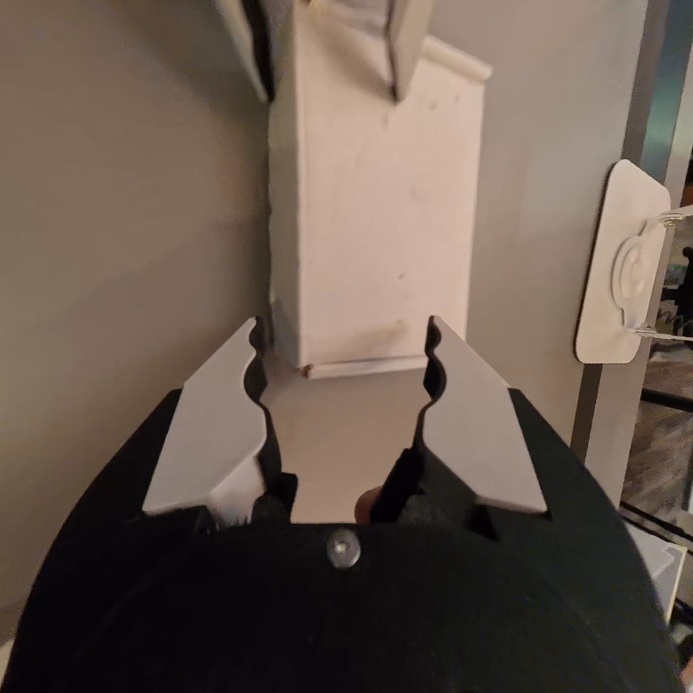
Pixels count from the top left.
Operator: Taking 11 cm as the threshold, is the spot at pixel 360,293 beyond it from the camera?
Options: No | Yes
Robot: Yes
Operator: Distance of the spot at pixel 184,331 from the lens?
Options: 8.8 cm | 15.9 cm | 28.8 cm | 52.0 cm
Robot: 15.9 cm
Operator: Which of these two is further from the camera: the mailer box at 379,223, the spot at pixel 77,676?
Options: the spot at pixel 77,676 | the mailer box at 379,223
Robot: the mailer box at 379,223
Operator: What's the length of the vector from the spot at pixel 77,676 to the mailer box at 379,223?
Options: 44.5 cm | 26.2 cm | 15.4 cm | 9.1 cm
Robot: 15.4 cm
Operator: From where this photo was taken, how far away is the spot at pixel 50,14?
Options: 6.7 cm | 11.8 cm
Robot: 11.8 cm
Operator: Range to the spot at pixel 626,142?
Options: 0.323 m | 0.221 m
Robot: 0.323 m
